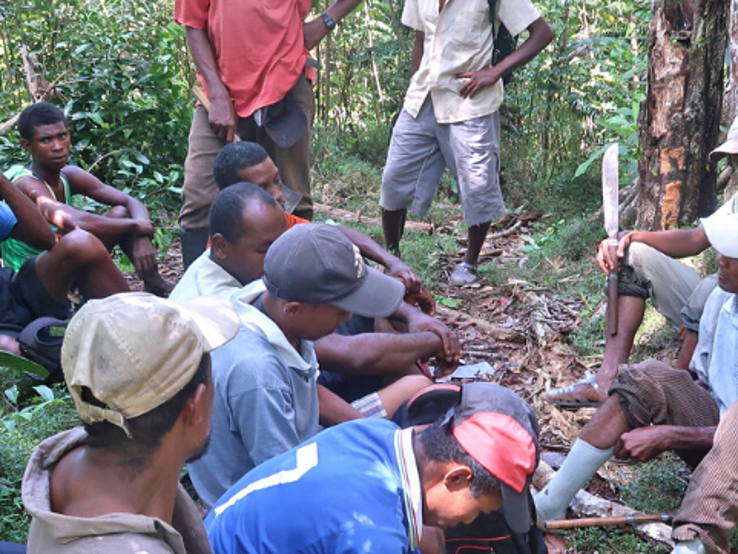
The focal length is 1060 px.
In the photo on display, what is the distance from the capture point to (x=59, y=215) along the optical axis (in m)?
5.34

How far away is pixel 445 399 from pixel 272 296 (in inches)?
27.6

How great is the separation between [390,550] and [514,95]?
6.33 m

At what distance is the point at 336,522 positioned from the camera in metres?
2.62

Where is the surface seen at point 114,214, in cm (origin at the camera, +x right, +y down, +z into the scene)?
(-136, -33, 590)

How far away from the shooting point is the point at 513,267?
704 centimetres

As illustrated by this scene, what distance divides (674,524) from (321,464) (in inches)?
62.8

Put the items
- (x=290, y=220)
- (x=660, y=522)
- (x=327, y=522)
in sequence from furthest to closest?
(x=290, y=220) > (x=660, y=522) > (x=327, y=522)

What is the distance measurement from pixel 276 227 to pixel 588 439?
1465 mm

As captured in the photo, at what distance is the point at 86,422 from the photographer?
2153 millimetres

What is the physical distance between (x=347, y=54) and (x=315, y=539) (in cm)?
755

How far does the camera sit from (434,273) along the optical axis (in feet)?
22.8

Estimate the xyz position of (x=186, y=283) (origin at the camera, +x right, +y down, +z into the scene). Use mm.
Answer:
(-702, 29, 4202)

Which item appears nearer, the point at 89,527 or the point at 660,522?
the point at 89,527

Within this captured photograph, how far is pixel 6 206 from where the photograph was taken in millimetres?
5179

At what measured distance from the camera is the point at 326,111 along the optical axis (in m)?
10.1

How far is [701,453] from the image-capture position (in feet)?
13.4

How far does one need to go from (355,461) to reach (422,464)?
212 millimetres

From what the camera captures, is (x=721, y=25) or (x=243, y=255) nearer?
(x=243, y=255)

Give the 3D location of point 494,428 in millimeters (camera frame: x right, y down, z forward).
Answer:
(342, 411, 2816)

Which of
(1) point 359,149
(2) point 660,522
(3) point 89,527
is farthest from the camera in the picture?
(1) point 359,149

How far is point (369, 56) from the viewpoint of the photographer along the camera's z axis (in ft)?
31.4

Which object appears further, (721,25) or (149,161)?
(149,161)
